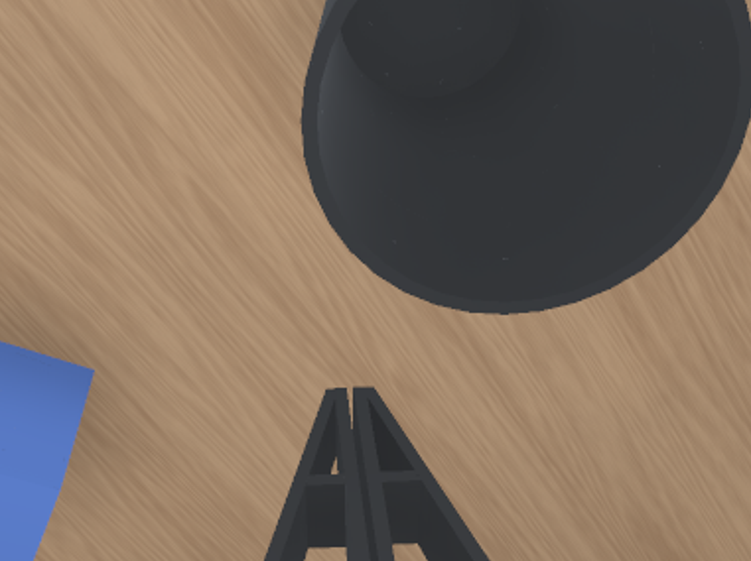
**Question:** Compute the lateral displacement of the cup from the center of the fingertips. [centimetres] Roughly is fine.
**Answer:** 6 cm right

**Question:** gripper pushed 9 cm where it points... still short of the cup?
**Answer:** yes

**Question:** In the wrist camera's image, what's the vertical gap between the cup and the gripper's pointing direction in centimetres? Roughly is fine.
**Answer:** 2 cm up

